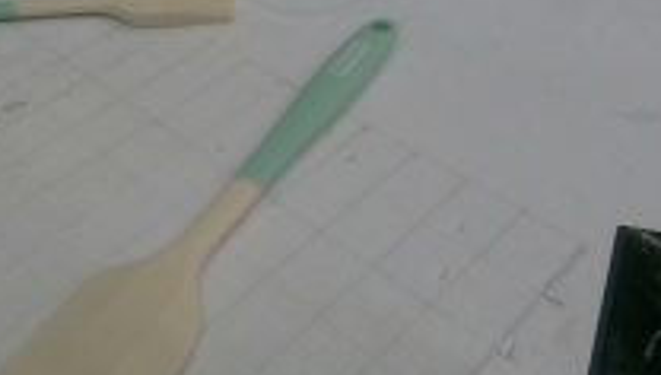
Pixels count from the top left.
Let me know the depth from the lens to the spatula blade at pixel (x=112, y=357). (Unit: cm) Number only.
17.4
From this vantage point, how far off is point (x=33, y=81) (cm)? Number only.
25.8
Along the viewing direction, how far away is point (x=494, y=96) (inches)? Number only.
10.3
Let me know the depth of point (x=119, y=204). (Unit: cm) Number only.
21.5
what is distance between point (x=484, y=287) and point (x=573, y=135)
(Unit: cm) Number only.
7.6
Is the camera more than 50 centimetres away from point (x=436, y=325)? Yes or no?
No
